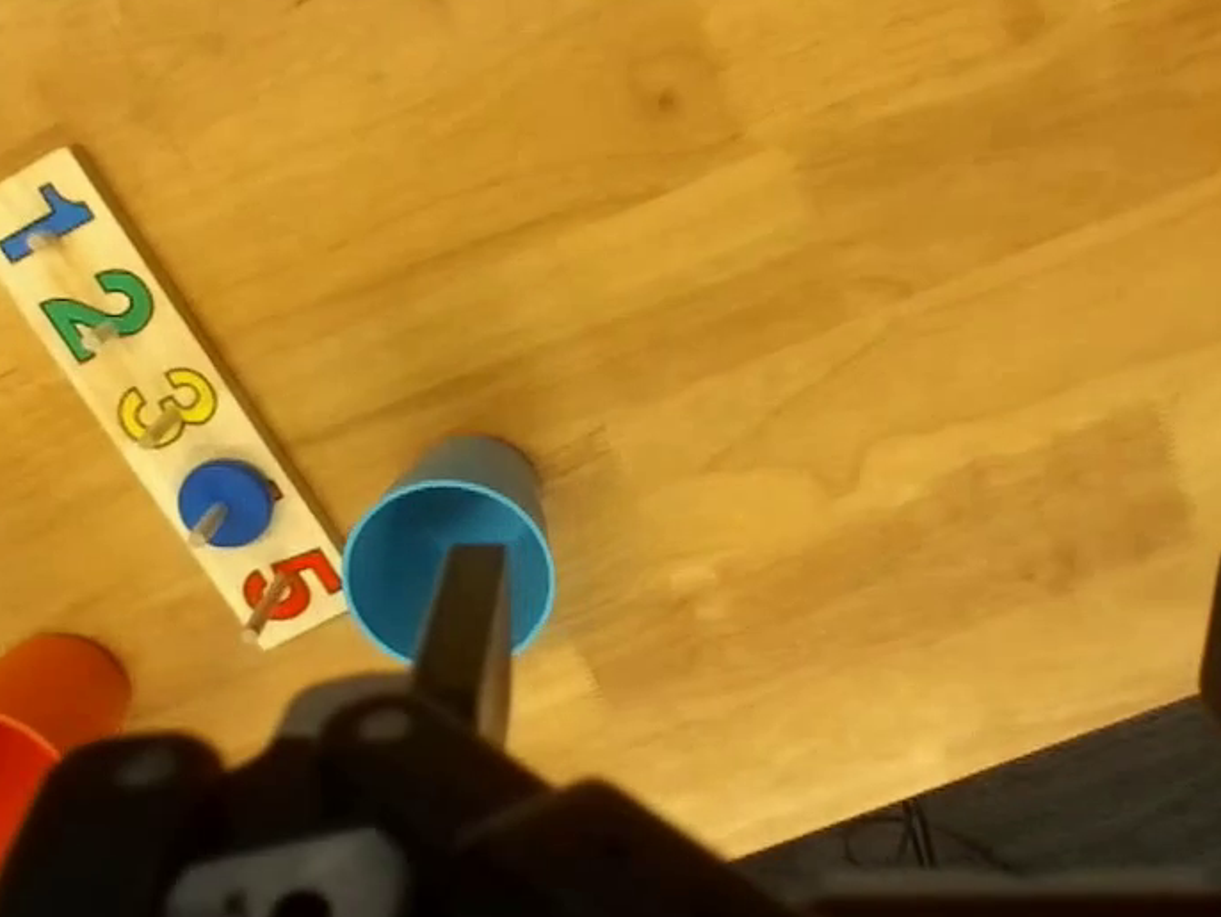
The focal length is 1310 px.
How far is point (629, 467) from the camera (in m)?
0.552
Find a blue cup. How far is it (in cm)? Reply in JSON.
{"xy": [476, 467], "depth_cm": 49.9}
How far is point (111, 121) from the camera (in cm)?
50.5
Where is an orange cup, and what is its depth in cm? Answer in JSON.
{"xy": [50, 684], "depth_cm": 53.2}
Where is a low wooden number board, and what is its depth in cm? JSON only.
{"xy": [109, 321], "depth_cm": 52.1}
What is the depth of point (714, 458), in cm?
55.1
